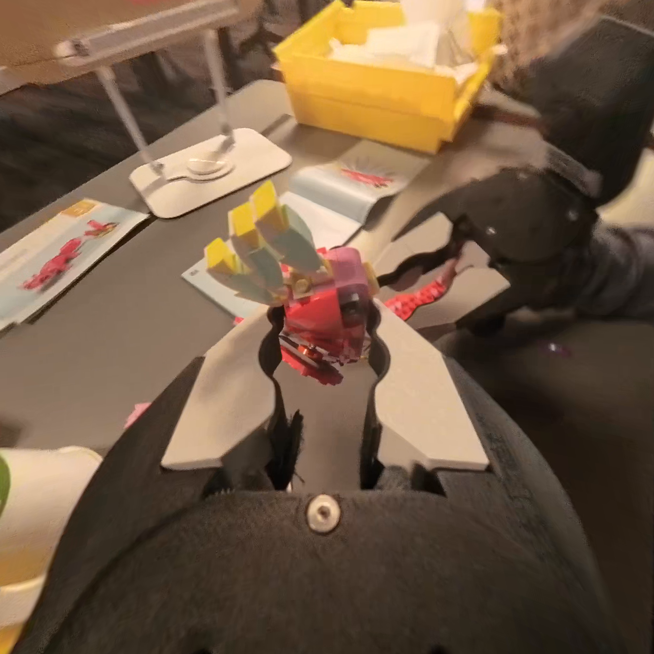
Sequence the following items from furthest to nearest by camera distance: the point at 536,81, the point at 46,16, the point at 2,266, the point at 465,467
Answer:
the point at 2,266 > the point at 46,16 > the point at 536,81 > the point at 465,467

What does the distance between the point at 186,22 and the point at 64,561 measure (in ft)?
1.554

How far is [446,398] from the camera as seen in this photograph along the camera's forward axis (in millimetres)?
78

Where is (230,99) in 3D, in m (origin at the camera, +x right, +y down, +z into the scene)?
(-0.203, -0.479, 0.578)

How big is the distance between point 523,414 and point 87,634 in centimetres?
27.9

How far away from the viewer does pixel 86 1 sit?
0.261 metres

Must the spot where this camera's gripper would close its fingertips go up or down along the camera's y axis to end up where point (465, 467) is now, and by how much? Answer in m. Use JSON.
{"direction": "down", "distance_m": 0.047}

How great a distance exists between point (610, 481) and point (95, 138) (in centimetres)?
296.0

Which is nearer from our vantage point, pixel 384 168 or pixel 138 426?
pixel 138 426

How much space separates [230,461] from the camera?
63 millimetres

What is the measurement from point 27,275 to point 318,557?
47.4cm

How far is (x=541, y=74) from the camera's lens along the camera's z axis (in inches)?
4.44

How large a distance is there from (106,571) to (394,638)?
0.047m

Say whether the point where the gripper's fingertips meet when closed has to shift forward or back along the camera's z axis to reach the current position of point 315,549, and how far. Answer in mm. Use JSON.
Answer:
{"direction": "back", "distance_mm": 106}

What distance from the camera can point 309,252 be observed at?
0.299 feet

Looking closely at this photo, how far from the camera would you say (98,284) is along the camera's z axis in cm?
32.8

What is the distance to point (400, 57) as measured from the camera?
1.314 feet

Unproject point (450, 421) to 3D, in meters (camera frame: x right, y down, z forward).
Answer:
(0.032, 0.025, 0.072)

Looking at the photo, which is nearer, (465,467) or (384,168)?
(465,467)

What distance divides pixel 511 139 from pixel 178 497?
24.17 inches

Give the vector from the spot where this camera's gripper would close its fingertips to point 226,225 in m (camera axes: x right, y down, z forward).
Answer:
(-0.137, -0.123, 0.221)

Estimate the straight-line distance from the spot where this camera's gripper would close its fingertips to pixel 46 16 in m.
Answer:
0.381

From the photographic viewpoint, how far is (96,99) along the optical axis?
231.9cm

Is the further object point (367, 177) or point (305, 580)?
point (367, 177)

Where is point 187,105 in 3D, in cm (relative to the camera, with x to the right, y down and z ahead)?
(-108.8, -173.0, 214.5)

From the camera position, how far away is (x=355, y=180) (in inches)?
15.61

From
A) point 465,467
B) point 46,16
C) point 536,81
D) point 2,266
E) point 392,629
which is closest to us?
point 392,629
